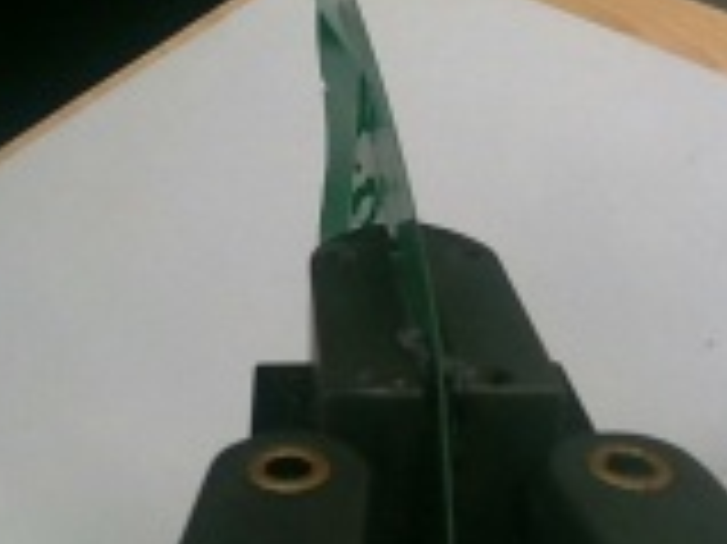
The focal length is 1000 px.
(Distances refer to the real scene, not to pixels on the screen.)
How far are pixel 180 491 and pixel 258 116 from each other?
0.220 meters

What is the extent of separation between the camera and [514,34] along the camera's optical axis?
526 mm

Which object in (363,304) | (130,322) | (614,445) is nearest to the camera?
(614,445)

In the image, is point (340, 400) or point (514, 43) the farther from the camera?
point (514, 43)

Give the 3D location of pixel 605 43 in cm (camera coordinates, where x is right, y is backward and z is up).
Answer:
(12.1, -50.4, 11.5)

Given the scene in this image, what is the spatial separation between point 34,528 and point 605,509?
36.1 cm

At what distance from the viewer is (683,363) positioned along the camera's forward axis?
37.7 cm

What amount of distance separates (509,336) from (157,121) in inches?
18.78

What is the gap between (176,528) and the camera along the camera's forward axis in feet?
1.230

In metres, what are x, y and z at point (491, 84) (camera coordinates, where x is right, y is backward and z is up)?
(0.064, -0.502, 0.094)

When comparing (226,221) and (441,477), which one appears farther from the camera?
(226,221)

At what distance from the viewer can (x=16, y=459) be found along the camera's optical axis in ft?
1.346

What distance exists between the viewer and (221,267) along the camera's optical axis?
0.460m

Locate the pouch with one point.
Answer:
(363, 134)

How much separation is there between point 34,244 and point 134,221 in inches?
2.12

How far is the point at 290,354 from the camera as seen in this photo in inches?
16.42

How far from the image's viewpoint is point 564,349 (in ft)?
1.281

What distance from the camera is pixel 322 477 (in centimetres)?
7.1
